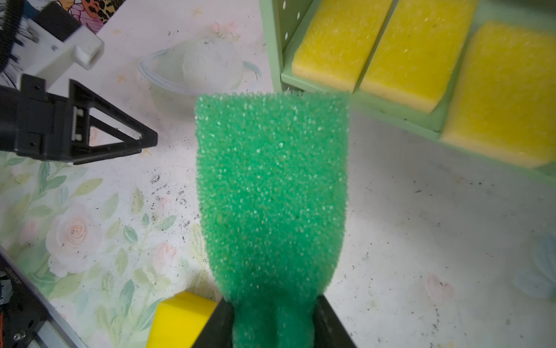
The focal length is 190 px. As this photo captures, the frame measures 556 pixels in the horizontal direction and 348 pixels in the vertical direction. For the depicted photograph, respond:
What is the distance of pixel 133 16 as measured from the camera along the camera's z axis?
465 millimetres

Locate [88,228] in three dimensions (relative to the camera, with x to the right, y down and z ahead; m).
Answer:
(-0.324, 0.073, 0.342)

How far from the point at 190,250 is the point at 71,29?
0.282 metres

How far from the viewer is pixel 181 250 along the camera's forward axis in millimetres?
311

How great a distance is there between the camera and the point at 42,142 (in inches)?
6.42

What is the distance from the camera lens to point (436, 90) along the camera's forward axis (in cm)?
16.9

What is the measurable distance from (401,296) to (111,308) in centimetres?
42.9

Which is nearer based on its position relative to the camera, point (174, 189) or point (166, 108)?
point (174, 189)

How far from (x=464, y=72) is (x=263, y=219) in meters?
0.226

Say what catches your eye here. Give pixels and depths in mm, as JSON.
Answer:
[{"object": "tabletop", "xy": [406, 226], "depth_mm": 281}, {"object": "yellow sponges", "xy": [415, 51], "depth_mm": 180}, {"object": "shelf", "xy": [271, 60], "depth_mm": 203}, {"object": "teal-topped sponge", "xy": [271, 186], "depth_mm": 71}]

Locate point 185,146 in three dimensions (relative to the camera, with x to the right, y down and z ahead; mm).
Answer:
(-160, -64, 357)

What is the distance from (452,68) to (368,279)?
241mm

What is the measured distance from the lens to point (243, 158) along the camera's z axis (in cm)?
7.2

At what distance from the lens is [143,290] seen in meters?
0.304

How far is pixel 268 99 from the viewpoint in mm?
71

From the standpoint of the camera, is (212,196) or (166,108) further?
(166,108)

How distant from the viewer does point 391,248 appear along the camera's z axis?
0.276 meters

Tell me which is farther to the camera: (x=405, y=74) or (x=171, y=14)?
(x=171, y=14)
